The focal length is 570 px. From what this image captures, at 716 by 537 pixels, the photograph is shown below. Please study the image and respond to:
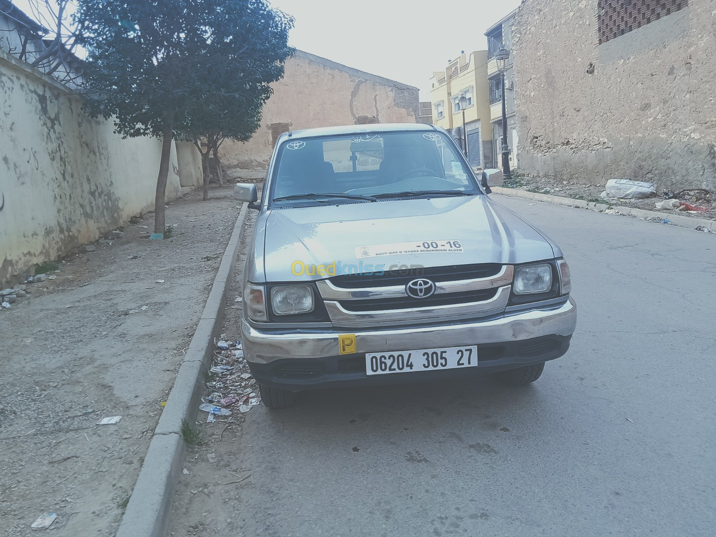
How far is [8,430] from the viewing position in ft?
11.1

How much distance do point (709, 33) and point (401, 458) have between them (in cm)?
1191

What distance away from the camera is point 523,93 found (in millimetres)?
19734

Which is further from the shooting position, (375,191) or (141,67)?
(141,67)

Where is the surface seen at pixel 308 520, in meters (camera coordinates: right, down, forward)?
(-0.21, 1.09, 2.48)

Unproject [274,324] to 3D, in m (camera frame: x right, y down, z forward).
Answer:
(-0.43, 0.29, 2.97)

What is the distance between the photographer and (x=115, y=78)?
9.91m

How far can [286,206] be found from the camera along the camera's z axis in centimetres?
408

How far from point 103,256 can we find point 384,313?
304 inches

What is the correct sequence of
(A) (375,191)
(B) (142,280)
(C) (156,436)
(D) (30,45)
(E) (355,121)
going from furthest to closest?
(E) (355,121) > (D) (30,45) > (B) (142,280) > (A) (375,191) > (C) (156,436)

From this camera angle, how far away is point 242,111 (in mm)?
12078

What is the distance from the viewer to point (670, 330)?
461cm

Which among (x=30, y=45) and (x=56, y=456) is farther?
(x=30, y=45)

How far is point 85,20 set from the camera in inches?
378

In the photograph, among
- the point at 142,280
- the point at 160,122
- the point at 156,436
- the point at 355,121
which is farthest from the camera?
the point at 355,121

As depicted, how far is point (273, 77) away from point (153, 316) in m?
8.42

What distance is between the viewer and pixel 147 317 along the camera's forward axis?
5.66m

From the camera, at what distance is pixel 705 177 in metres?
11.9

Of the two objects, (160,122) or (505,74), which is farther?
(505,74)

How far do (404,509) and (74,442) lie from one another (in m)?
1.93

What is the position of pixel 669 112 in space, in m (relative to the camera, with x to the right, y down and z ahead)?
(6.87, -3.43, 12.62)

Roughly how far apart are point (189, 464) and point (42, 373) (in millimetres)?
1950

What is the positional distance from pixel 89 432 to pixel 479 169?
1413 inches
